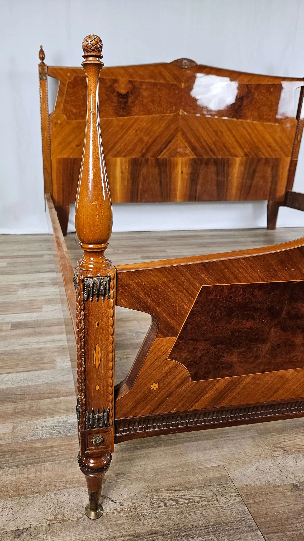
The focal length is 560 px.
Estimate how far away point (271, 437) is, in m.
1.500
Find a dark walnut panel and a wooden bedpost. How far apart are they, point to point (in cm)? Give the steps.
Dark walnut panel: at (122, 98), depth ≈ 301.1 cm
Wooden bedpost: at (94, 298), depth ≈ 108.0 cm
Gap across the image ≈ 97.6 cm
Depth gap = 301.1 - 108.0 = 193.1 cm
Distance = √(gap across the image² + depth gap²) = √(97.6² + 193.1²) = 216.4 cm
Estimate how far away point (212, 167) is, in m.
3.323
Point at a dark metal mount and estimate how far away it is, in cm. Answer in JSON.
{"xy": [93, 417], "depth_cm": 117.5}
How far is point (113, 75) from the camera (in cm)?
295.2
